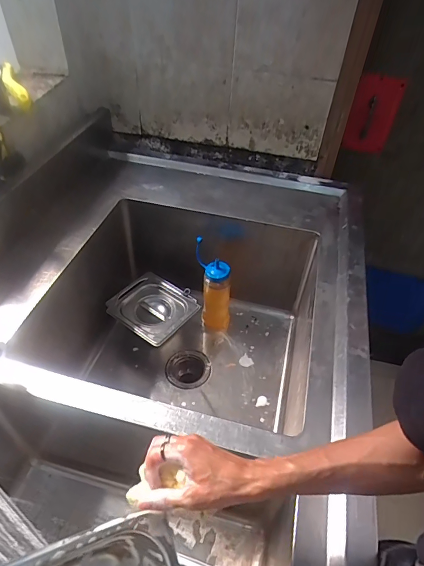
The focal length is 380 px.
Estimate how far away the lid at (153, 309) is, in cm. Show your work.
Endpoints: (137, 335), (187, 288)
True size ≈ 17.5 cm
Apparent size = √((187 − 137)² + (335 − 288)²) = 69 px
Depth = focal length × true size / apparent size = 380 × 17.5 / 69 = 96.4 cm
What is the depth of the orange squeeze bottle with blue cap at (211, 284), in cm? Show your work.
Endpoints: (201, 236), (211, 330)
True size ≈ 24.5 cm
Apparent size = √((211 − 201)² + (330 − 236)²) = 95 px
Depth = focal length × true size / apparent size = 380 × 24.5 / 95 = 98.0 cm
